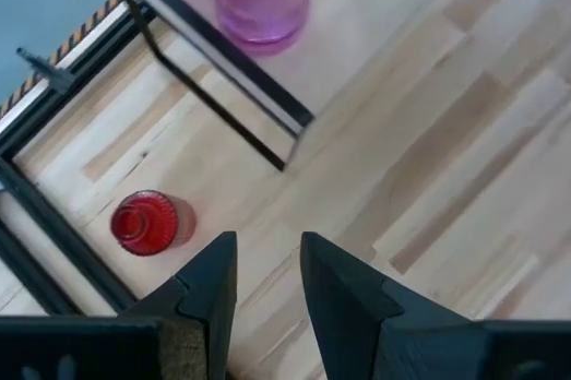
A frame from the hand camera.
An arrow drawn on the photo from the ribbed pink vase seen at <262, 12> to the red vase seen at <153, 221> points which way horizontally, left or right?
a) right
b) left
b)
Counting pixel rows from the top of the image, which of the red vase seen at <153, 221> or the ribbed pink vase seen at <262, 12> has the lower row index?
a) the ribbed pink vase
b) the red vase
a)
